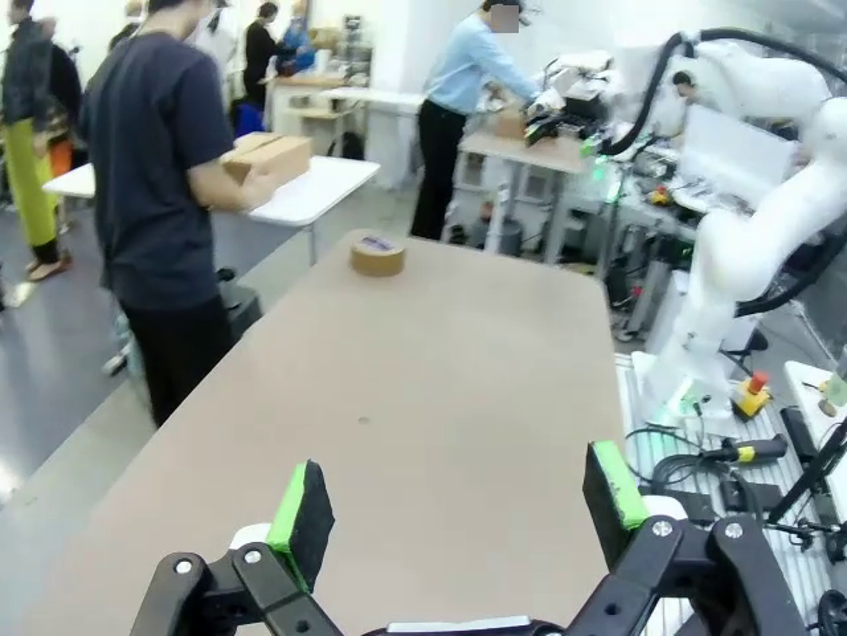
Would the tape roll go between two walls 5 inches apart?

yes

